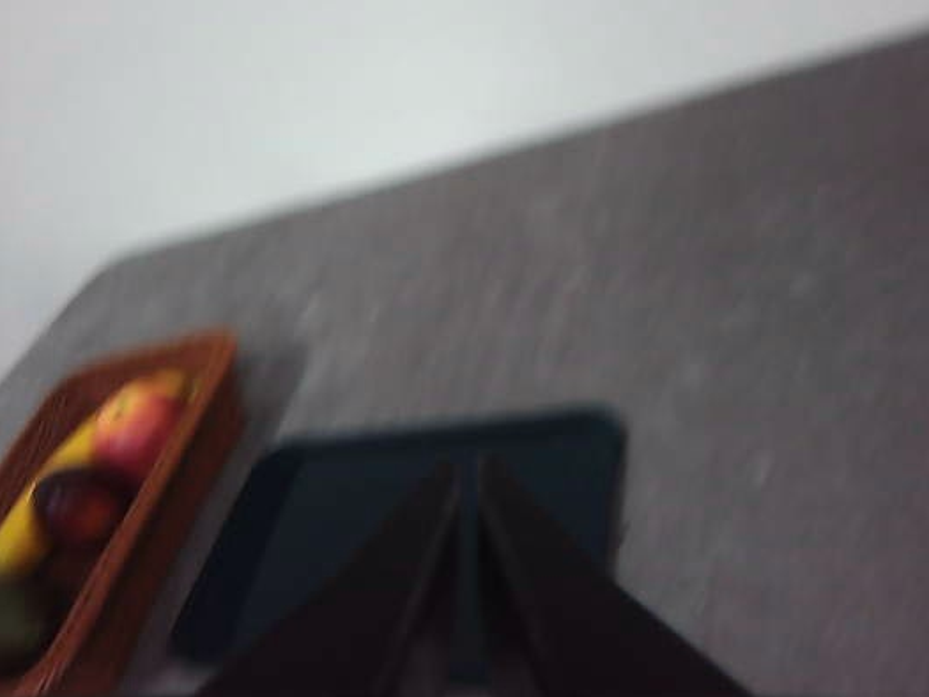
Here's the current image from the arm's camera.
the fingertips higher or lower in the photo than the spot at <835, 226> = lower
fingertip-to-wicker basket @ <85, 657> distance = 17.0 inches
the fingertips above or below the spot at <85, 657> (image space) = above
